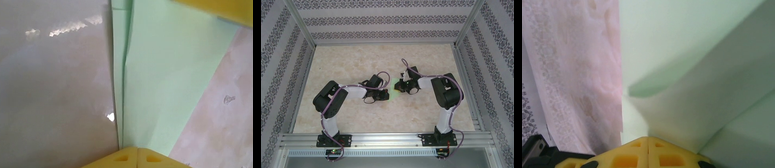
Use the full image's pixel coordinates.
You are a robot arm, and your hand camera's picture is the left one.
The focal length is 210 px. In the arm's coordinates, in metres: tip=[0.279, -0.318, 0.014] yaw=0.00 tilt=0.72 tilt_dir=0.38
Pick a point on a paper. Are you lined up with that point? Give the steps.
Paper: at (171, 59)
Where the gripper would land if it went straight down: (133, 156)
Gap right in the picture ≈ 0.021 m
Gap up in the picture ≈ 0.043 m
Picture right, in the arm's axes = (cos(yaw), sin(yaw)) = (cos(0.00), sin(0.00)) = (1.000, 0.000)
Picture up, in the arm's axes = (-sin(yaw), cos(yaw)) = (0.000, 1.000)
Move = gap right · picture right + gap up · picture up = 0.021 · (1.000, 0.000) + 0.043 · (0.000, 1.000) = (0.021, 0.043) m
New position = tip + move = (0.279, -0.318) + (0.021, 0.043) = (0.300, -0.275) m
Length of the move = √(0.021² + 0.043²) = 0.048 m
Lined up (within 0.02 m)? 0.048 ≥ 0.02, so no
